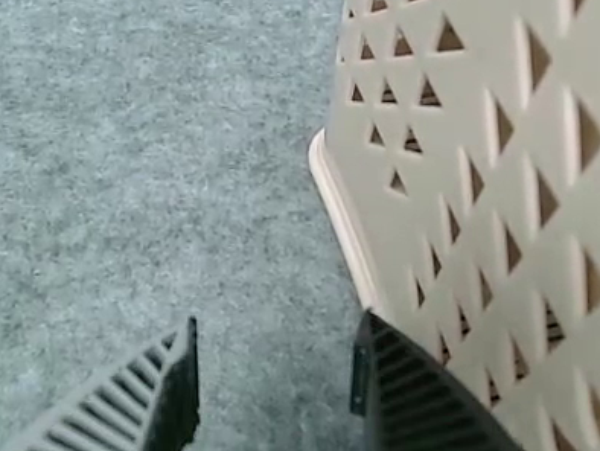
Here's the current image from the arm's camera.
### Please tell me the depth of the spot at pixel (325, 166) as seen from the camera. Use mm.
203 millimetres

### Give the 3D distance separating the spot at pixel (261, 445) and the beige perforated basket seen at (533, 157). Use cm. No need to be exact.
10 centimetres

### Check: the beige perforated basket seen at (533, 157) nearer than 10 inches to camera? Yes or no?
Yes

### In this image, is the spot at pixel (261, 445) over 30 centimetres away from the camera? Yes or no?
No

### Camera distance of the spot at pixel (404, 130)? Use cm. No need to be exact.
15 centimetres

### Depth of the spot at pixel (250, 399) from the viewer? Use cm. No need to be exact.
18 centimetres

